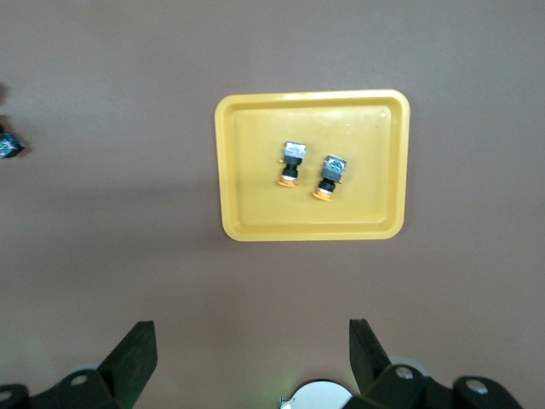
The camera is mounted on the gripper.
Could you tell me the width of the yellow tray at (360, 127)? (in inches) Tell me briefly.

In reality, the yellow tray at (360, 127) is 13.2 in wide.

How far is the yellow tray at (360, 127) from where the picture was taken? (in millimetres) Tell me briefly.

The camera is separated from the yellow tray at (360, 127) by 591 mm.

